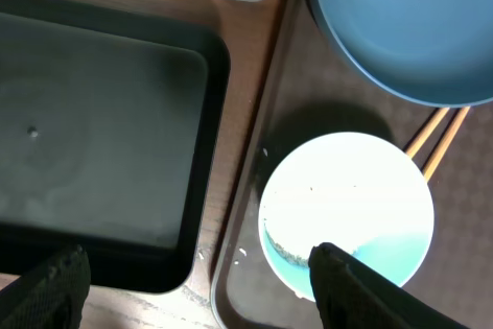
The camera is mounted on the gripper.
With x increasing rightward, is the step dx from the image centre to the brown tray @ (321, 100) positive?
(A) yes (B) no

(A) yes

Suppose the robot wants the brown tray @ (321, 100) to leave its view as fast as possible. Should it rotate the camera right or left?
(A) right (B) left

(B) left

